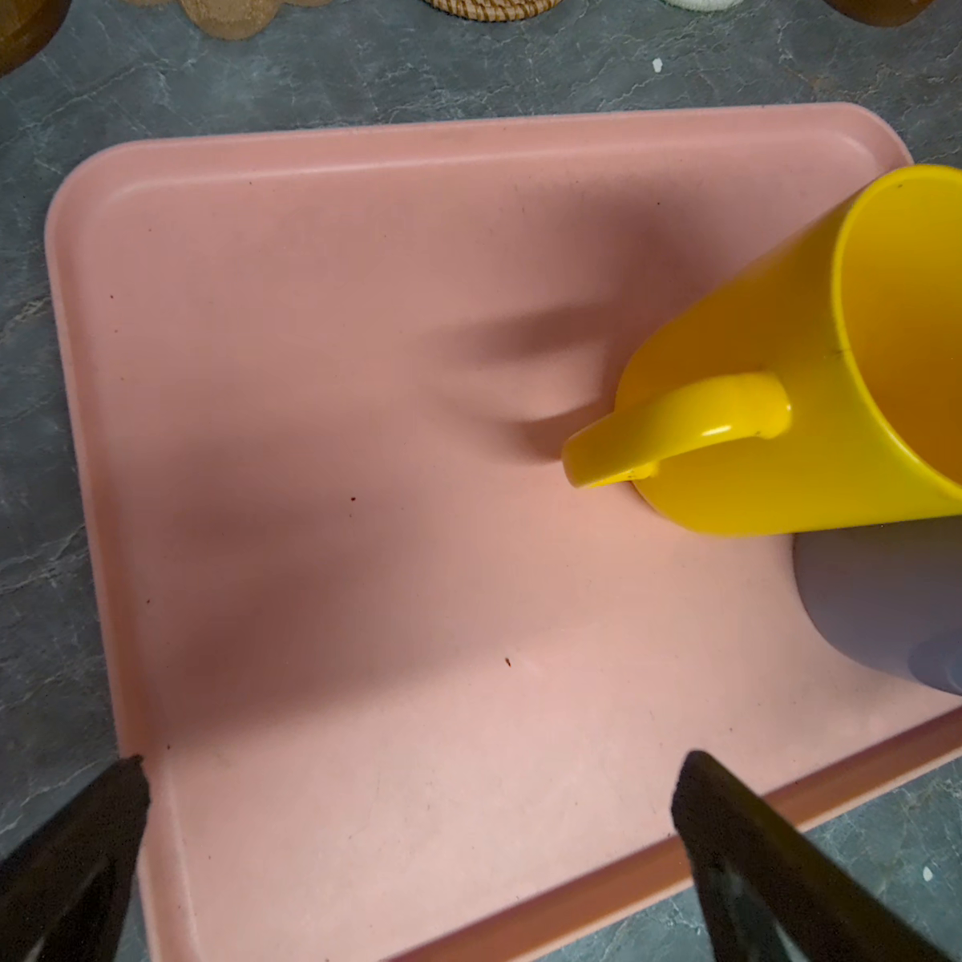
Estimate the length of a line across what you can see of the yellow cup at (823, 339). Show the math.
True size ≈ 7.3 cm
Opposite edges: (811, 225), (845, 526)
Size in the image = √((845 − 811)² + (526 − 225)²) = 303 px
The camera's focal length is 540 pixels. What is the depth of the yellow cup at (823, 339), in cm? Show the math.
Depth = focal length × true size ÷ size in the image = 540 × 7.3 ÷ 303 = 13.0 cm
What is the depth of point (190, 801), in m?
0.165
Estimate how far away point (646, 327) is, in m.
0.229
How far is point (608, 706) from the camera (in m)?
0.197
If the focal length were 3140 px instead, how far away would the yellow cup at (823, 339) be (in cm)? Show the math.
Depth = focal length × true size ÷ size in the image = 3140 × 7.3 ÷ 303 = 75.7 cm
